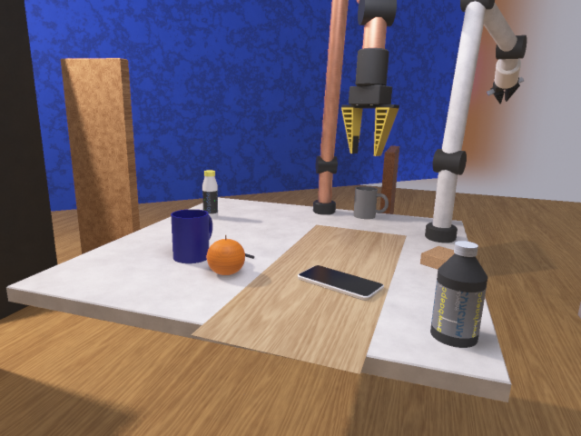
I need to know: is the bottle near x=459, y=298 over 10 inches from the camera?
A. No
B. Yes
B

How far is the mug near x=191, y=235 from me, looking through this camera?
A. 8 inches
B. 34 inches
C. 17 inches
B

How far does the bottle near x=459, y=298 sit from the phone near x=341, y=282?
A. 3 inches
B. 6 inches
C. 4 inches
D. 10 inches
D

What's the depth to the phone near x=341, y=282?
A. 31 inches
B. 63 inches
A

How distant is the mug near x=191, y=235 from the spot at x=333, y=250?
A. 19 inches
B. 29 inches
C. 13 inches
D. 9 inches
C

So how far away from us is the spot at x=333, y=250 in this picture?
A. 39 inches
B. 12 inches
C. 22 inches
A

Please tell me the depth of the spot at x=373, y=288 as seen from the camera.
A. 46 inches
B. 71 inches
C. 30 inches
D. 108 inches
C

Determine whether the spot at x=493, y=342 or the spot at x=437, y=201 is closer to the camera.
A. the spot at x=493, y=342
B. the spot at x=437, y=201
A

